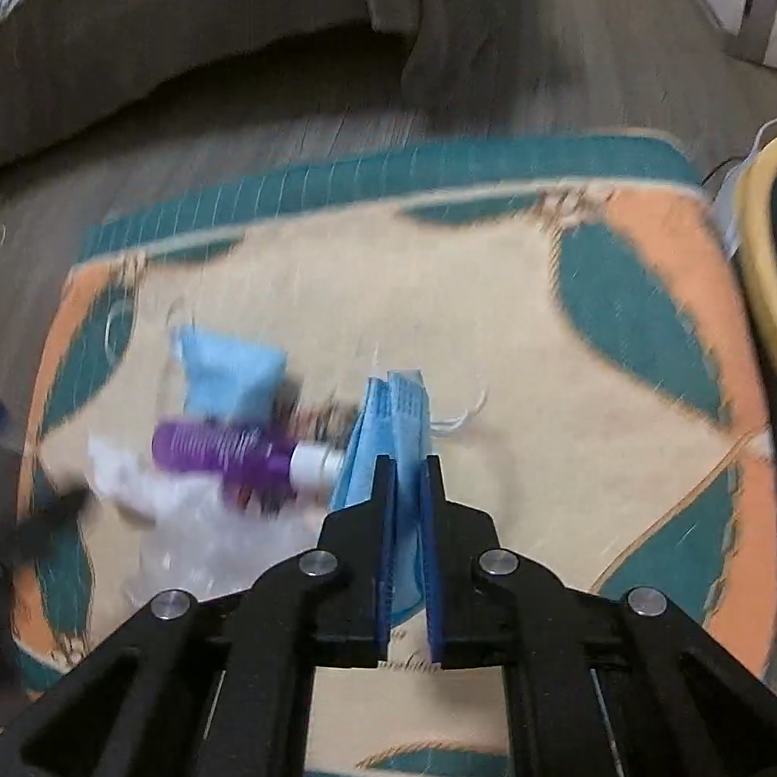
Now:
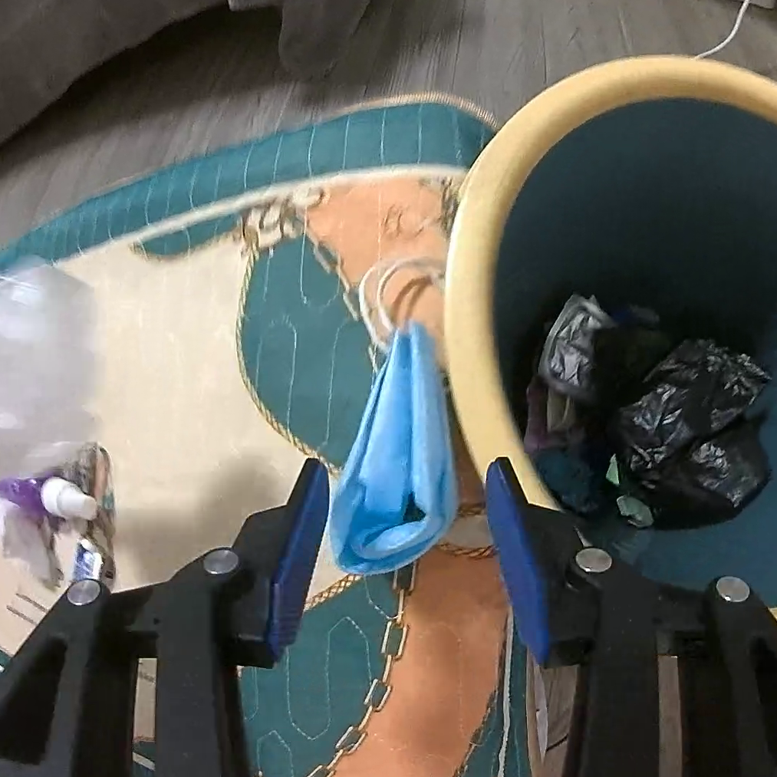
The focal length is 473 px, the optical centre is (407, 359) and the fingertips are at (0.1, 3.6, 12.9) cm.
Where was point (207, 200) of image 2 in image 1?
[462, 183]
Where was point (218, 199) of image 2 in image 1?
[480, 183]
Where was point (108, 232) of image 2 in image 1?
[326, 200]
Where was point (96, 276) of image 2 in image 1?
[341, 237]
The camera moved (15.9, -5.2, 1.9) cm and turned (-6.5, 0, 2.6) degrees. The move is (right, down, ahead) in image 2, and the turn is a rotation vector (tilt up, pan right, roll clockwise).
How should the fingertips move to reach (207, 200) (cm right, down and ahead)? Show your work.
Match in image 1: (462, 183)
Lens distortion: too large to triangulate
Depth ~ 23.8 cm
Right of the camera ~ -11.2 cm
Down from the camera ~ -8.9 cm
From the fingertips = (right, down, depth) - fingertips = (-11.2, -8.9, 23.8) - (0.1, 3.6, 12.9) = (-11.3, -12.5, 10.9) cm
Would the fingertips close on that exact spot? no
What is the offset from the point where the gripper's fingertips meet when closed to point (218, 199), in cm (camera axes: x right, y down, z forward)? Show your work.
Match in image 1: (480, 183)
Lens distortion: too large to triangulate
Depth ~ 23.6 cm
Right of the camera ~ -10.4 cm
Down from the camera ~ -8.8 cm
From the fingertips = (right, down, depth) - fingertips = (-10.4, -8.8, 23.6) - (0.1, 3.6, 12.9) = (-10.5, -12.4, 10.7) cm
Would the fingertips close on that exact spot? no
